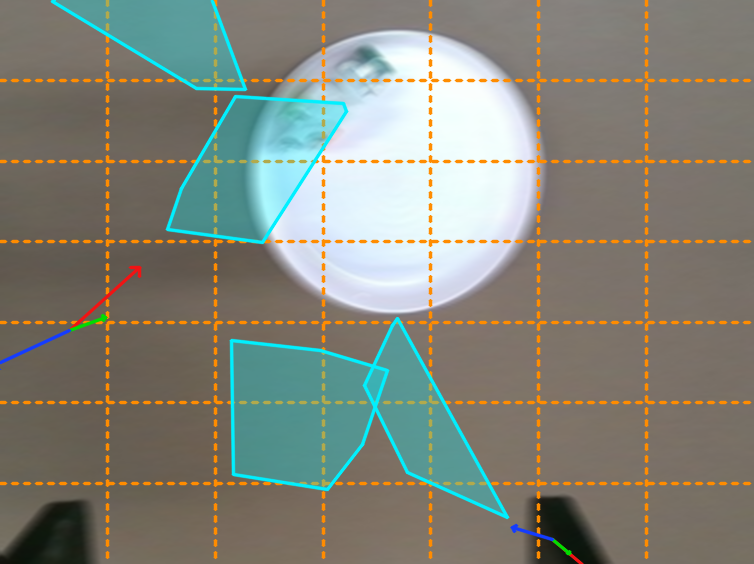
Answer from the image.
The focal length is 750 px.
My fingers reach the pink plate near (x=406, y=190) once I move 4.5 cm right, 5.4 cm up and 34.2 cm forward.
